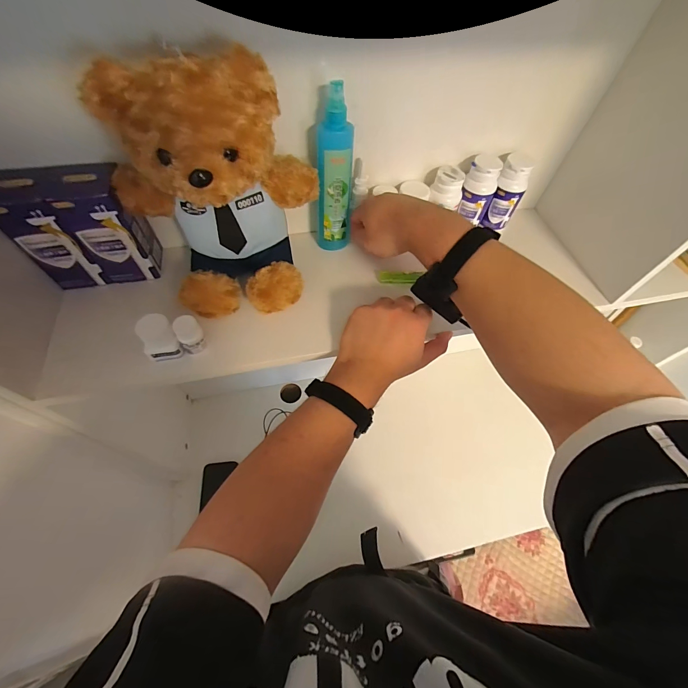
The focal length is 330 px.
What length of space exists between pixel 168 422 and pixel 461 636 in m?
0.61

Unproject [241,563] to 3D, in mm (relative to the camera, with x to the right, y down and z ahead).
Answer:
(-85, 181, 271)

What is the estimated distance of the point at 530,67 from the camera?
16.72 inches

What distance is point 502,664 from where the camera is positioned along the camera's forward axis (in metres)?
0.23

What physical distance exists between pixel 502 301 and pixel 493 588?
3.519ft

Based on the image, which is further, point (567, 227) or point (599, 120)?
point (567, 227)

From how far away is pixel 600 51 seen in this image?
407mm

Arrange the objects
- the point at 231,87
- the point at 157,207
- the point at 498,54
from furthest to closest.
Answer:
the point at 498,54, the point at 157,207, the point at 231,87

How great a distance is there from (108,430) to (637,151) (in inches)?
32.12

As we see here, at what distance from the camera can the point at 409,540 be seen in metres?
0.73

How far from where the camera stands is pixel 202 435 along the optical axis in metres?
0.86

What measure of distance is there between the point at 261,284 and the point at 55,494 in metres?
0.39

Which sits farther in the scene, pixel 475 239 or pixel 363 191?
pixel 363 191

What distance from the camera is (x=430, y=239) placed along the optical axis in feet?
1.12

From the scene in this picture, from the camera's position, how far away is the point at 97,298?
433 millimetres

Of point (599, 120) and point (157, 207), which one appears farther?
point (599, 120)

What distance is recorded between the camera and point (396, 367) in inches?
14.93

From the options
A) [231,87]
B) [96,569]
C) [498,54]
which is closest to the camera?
[231,87]

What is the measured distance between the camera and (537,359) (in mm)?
281

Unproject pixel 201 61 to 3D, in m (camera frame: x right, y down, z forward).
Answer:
(-0.120, -0.237, 0.276)

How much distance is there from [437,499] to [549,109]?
766 millimetres

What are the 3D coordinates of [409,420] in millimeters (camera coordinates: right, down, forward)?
(158, 184, 794)

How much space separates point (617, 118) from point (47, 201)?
0.67 meters
